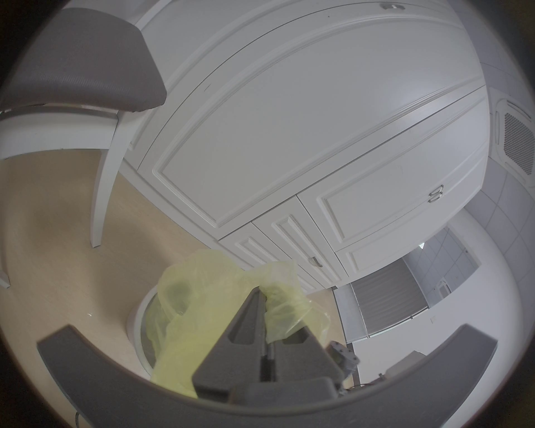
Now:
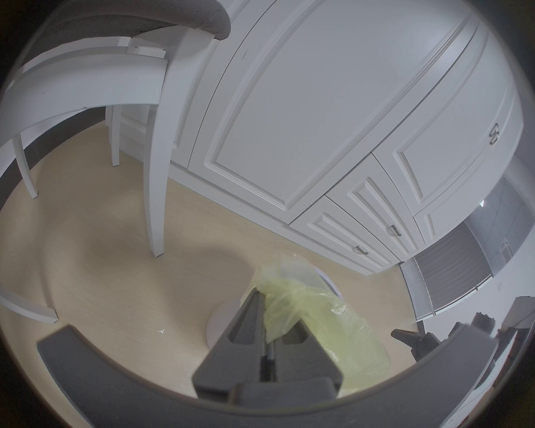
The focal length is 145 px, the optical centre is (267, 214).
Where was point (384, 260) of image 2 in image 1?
[308, 285]
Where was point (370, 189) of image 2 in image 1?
[292, 224]
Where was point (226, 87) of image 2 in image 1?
[184, 112]
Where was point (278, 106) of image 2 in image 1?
[222, 141]
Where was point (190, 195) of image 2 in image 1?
[134, 195]
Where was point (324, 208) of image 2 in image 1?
[250, 233]
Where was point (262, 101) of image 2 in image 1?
[210, 132]
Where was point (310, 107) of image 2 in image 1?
[248, 147]
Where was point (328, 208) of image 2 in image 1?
[254, 233]
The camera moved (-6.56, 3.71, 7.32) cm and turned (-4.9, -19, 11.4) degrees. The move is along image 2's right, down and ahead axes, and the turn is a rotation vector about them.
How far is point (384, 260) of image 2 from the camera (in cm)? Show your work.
Match in image 1: (308, 285)
Lens distortion: too large to triangulate
Depth ≈ 67.9 cm
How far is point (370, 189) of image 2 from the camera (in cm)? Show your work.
Match in image 1: (292, 224)
Lens distortion: too large to triangulate
Depth ≈ 39.0 cm
